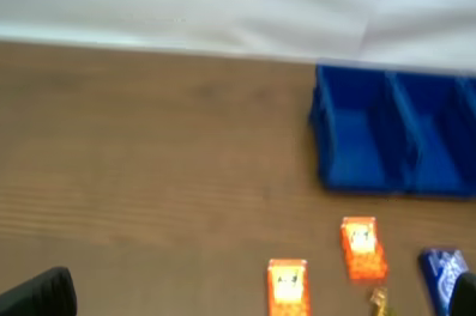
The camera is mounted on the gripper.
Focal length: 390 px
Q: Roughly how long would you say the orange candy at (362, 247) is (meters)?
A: Roughly 0.073 m at its longest.
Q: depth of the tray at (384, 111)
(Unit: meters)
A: The tray at (384, 111) sits about 0.506 m away.
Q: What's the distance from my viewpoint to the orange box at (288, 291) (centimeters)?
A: Depth: 37.5 cm.
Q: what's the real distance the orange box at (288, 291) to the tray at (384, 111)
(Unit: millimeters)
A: They're about 266 mm apart.
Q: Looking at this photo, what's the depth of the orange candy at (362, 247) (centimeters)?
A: 41.4 cm or so.
